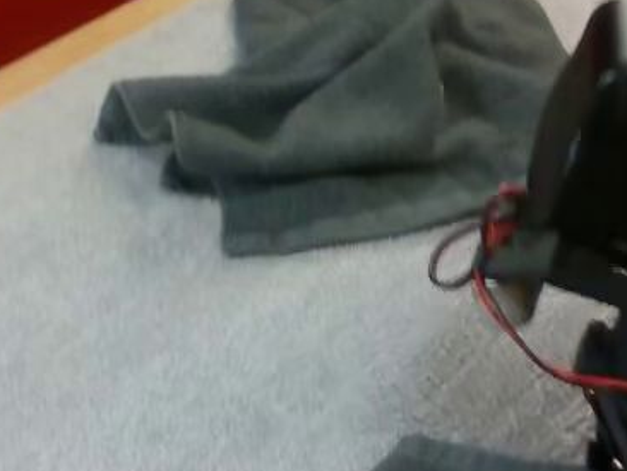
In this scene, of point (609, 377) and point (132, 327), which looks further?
point (132, 327)

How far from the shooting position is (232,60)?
2.279 ft

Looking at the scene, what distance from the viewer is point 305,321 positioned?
21.34 inches

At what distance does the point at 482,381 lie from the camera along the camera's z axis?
51.0 cm

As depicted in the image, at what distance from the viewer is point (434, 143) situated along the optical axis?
1.963 ft

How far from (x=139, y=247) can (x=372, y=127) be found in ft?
0.48

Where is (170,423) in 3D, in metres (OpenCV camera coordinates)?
(-0.070, 0.092, 0.502)

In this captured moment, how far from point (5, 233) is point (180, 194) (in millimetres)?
103

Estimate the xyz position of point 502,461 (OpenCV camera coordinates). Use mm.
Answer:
(87, 103, 475)

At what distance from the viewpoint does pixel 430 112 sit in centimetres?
59.9

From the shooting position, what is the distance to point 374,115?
0.60m

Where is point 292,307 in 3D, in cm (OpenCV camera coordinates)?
(-1.1, 3.8, 54.9)

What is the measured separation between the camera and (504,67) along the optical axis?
62.6 centimetres

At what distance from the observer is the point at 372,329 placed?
53.6 centimetres

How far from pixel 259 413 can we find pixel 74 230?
0.17 meters

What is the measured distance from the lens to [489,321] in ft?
1.76

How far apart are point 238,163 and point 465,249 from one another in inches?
5.18

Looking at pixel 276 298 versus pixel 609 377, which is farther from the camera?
pixel 276 298

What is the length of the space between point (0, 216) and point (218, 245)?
0.441 feet

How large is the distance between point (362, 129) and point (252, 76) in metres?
0.08

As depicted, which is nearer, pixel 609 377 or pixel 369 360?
pixel 609 377
